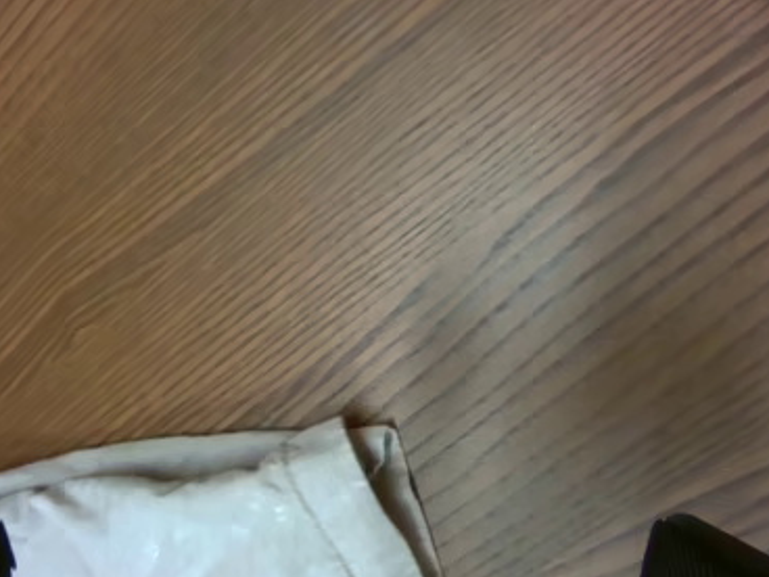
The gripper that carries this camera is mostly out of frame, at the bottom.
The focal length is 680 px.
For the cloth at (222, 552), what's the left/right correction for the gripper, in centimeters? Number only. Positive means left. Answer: 4.8
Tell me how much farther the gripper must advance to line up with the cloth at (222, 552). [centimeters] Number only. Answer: 16.1
